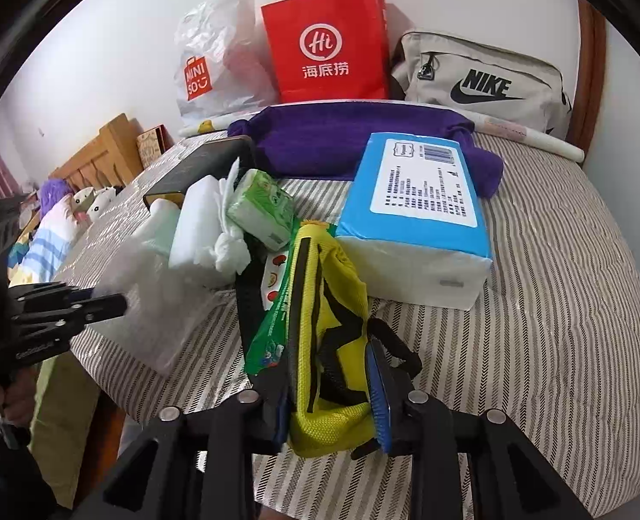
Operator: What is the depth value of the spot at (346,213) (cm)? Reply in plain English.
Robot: 15.1 centimetres.
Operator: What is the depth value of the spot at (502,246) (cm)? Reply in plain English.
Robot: 19.2 centimetres.
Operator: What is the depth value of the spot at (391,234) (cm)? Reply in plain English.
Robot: 13.4 centimetres.
